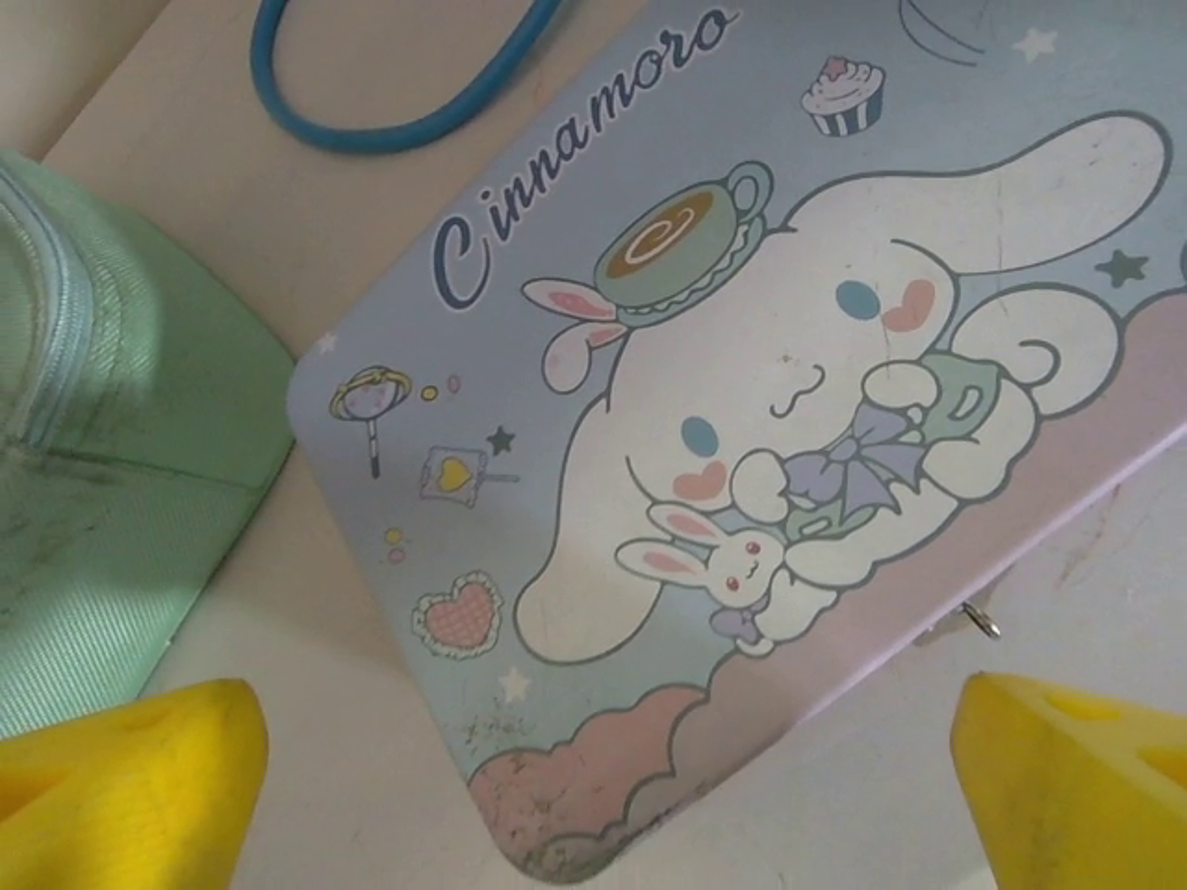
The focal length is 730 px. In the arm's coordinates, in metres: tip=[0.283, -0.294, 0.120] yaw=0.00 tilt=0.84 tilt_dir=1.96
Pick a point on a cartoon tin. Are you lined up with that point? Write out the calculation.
Cartoon tin: at (742, 464)
Going straight down, the gripper lands at: (677, 706)
Offset right in the picture ≈ 0.014 m
Offset up in the picture ≈ 0.039 m
Picture right, in the arm's axes = (cos(yaw), sin(yaw)) = (cos(0.00), sin(0.00)) = (1.000, 0.000)
Picture up, in the arm's axes = (-sin(yaw), cos(yaw)) = (0.000, 1.000)
Move = offset right * picture right + offset up * picture up = 0.014 * (1.000, 0.000) + 0.039 * (0.000, 1.000) = (0.014, 0.039) m
Goal = tip + move = (0.283, -0.294) + (0.014, 0.039) = (0.297, -0.255) m
Distance to move = sqrt(0.014^2 + 0.039^2) = 0.041 m
Lined up (within 0.02 m)? 0.041 >= 0.02, so no
